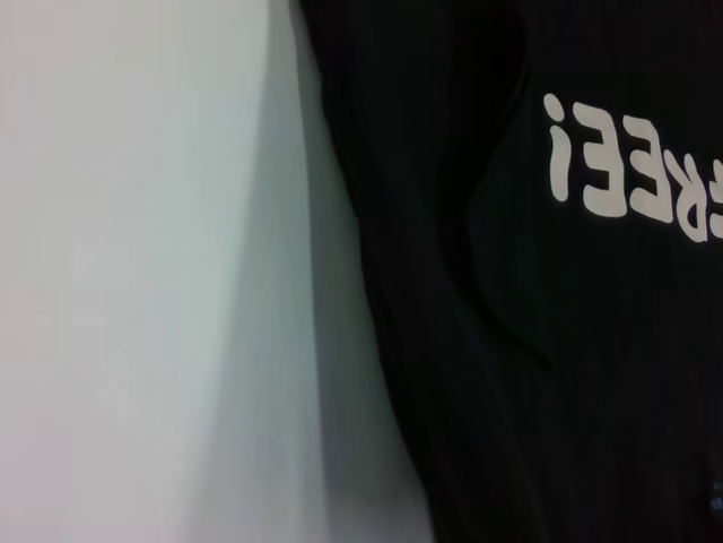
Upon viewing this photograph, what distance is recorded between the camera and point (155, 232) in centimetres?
18.2

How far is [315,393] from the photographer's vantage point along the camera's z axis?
0.662ft

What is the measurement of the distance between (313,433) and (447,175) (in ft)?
0.363

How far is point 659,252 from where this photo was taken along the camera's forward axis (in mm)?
330

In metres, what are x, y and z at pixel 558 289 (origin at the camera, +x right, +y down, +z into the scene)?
(0.082, 0.005, 0.278)

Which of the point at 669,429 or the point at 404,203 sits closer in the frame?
the point at 404,203

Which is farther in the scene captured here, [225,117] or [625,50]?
[625,50]

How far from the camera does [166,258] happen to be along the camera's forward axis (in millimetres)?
183

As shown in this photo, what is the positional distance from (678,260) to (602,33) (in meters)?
0.118

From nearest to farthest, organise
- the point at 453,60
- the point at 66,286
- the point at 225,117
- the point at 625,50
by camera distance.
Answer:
the point at 66,286 < the point at 225,117 < the point at 453,60 < the point at 625,50

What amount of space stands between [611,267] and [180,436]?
0.680 feet

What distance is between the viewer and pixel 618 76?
343mm

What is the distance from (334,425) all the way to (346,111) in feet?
0.332

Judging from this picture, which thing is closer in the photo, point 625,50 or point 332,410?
point 332,410

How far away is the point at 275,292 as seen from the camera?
201 mm

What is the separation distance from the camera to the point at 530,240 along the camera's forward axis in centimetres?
27.4

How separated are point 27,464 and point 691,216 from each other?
328 millimetres

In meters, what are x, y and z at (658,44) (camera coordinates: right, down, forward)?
(0.165, -0.125, 0.377)

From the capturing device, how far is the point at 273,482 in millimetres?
188

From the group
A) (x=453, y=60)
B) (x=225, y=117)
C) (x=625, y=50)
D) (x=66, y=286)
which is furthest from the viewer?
(x=625, y=50)

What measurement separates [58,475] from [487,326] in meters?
0.151

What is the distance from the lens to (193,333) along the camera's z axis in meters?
0.183

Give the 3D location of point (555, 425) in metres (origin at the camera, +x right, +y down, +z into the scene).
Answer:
(0.076, 0.057, 0.260)
